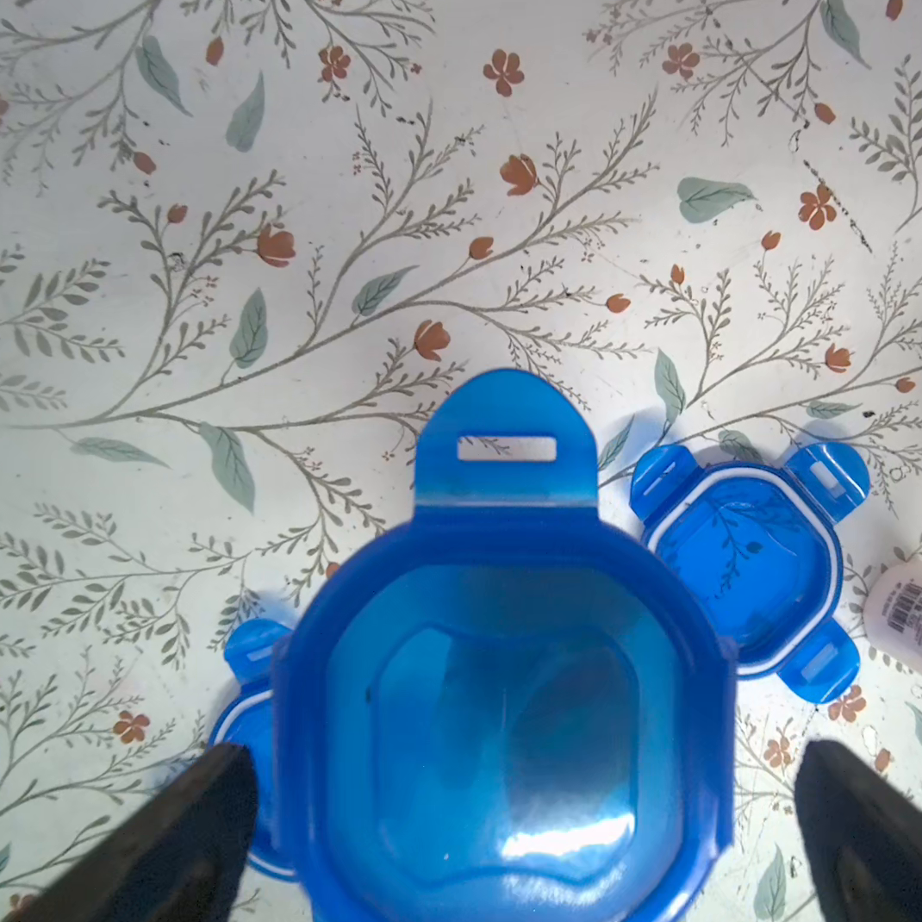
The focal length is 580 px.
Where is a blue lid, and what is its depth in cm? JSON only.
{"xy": [508, 650], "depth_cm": 10.6}
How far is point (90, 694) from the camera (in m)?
0.24
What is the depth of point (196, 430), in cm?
24.0
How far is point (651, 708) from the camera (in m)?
0.11
